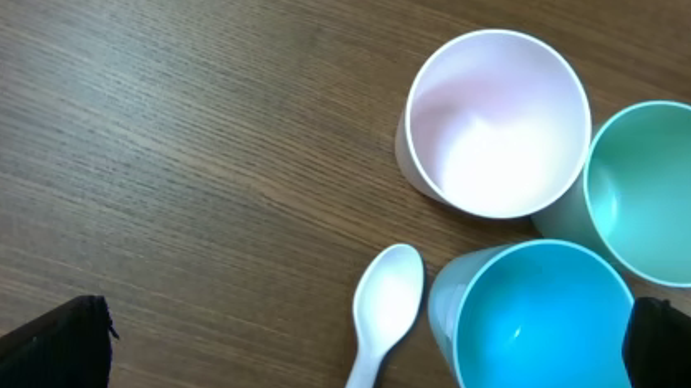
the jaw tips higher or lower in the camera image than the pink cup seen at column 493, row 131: lower
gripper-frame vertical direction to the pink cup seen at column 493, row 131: down
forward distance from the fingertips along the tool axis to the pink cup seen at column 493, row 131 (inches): 7.4
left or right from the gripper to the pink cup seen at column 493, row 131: right
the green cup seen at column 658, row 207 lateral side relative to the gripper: right
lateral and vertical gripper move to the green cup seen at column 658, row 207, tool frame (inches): 5.6 to the right, 3.0 down
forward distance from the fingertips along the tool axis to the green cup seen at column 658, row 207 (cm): 15.1
